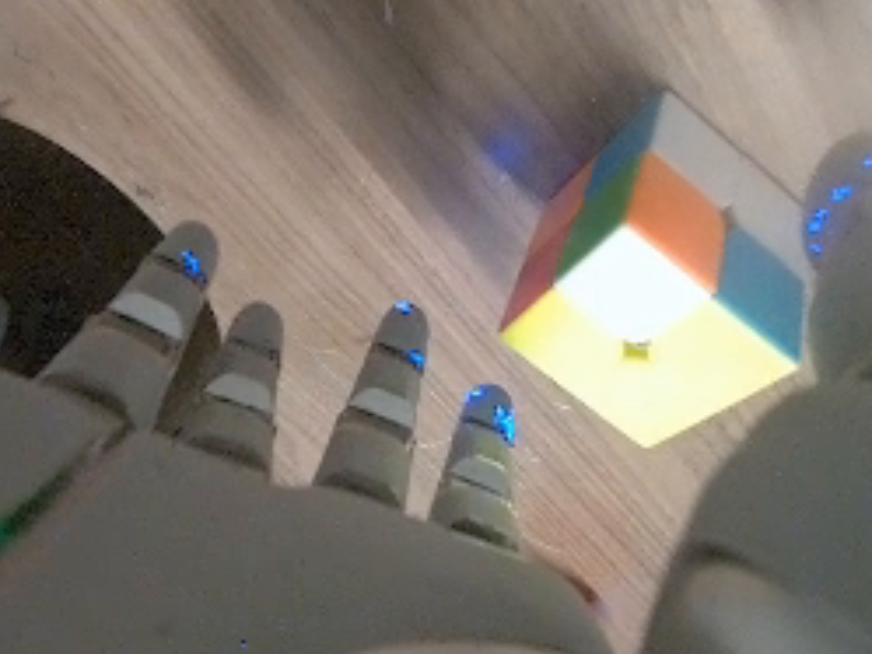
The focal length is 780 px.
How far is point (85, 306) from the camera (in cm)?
27.2
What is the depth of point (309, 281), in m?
0.283
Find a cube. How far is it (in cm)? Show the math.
Location: (653, 316)
Endpoints: (575, 397), (765, 177)
Span in the image = √((765 - 575)² + (397 - 177)²) = 291 px
Real span ≈ 6.6 cm
Depth = focal length × real span / span in the image = 780 × 6.6 / 291 = 17.7 cm
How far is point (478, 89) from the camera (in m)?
0.205
